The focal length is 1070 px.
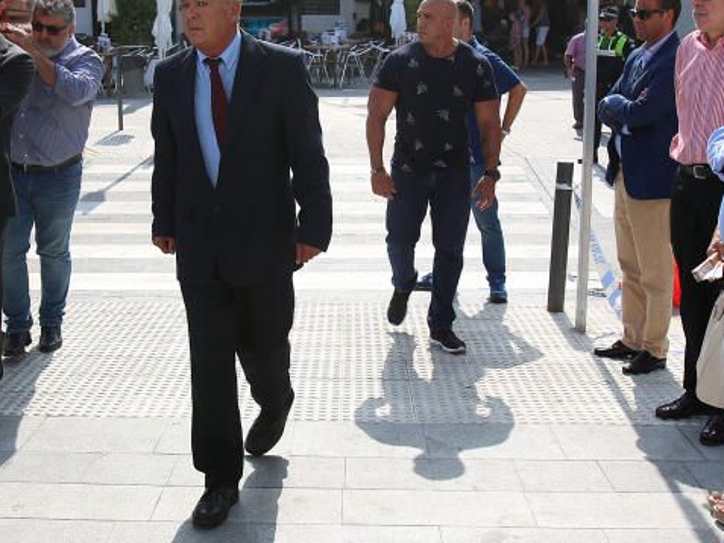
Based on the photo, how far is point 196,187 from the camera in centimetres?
386

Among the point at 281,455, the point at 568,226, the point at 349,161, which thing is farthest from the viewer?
the point at 349,161

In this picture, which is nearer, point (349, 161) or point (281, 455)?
point (281, 455)

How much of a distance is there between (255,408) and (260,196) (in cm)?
150

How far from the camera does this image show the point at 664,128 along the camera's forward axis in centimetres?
513

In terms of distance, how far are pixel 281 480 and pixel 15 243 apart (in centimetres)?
229

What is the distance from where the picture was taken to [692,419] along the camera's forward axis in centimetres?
492

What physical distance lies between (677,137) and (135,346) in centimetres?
306

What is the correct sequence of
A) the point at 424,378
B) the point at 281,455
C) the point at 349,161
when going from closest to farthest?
1. the point at 281,455
2. the point at 424,378
3. the point at 349,161

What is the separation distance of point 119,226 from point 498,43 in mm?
20254

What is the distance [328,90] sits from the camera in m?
21.2

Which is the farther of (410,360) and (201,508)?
(410,360)

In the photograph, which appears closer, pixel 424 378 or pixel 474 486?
pixel 474 486

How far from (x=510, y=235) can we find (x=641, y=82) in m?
3.85

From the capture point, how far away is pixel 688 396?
4.94 metres

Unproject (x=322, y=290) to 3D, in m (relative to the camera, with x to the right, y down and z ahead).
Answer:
(-0.27, 0.13, 7.24)

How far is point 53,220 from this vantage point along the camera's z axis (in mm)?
5743

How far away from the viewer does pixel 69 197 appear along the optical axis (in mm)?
5756

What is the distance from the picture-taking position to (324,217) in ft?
13.2

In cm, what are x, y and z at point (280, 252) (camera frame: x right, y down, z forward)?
(-30, -7, 389)

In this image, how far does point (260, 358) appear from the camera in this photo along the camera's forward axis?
4.10 meters

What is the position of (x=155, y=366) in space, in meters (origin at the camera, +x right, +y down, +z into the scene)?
(-1.09, 0.50, 5.60)

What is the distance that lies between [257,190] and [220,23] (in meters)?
0.60
